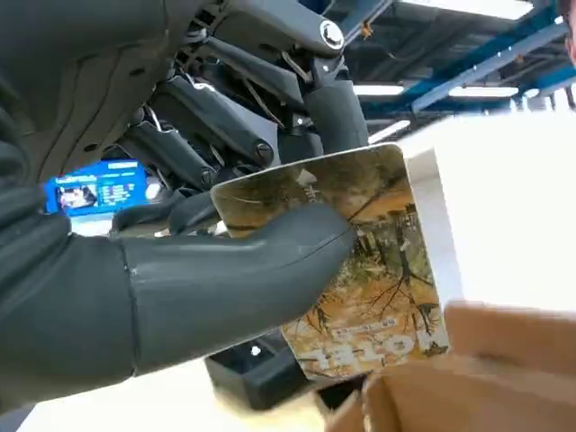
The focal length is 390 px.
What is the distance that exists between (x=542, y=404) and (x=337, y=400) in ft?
1.161

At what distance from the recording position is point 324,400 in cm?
42.7

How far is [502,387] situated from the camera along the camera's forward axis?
0.111 meters

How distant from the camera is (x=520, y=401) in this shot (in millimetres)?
106

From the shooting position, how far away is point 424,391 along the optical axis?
0.469ft

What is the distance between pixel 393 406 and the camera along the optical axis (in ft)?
0.531

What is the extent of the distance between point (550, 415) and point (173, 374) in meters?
0.658

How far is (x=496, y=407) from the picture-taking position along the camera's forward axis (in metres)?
0.114

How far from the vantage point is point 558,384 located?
10.2cm

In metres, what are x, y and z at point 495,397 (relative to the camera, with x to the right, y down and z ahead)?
(0.065, 0.057, 0.114)

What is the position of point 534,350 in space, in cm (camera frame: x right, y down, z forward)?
(9.3, 5.1, 13.7)

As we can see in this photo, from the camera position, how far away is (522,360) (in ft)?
0.465

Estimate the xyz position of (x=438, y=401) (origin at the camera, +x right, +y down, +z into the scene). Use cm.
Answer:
(5.6, 6.9, 13.7)

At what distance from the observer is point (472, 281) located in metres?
0.251
